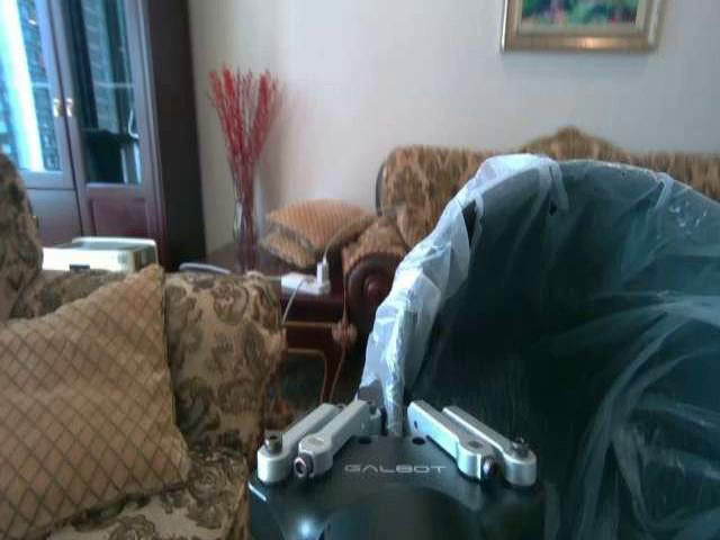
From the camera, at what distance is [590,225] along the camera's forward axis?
0.234 metres

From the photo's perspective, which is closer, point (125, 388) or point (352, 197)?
point (125, 388)

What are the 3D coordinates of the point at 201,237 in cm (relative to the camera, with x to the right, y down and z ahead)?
(-103.1, -16.2, 231.2)

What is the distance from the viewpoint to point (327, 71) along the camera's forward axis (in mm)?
2116

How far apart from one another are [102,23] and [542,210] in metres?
2.300

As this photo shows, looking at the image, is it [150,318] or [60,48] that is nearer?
[150,318]

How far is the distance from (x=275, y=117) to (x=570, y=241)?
2.172 meters

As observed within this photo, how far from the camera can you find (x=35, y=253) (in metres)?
0.963

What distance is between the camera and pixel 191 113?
2.164 metres

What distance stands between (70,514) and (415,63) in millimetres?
2036

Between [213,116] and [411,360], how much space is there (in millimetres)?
2363

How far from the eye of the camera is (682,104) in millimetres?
1971

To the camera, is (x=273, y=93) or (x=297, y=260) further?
(x=273, y=93)

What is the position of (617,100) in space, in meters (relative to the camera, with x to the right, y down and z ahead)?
(1.391, -0.707, 2.001)

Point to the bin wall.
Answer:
(585,339)

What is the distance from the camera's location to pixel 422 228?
4.725ft

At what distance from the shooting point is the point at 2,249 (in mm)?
887

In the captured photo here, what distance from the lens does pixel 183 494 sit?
2.242ft
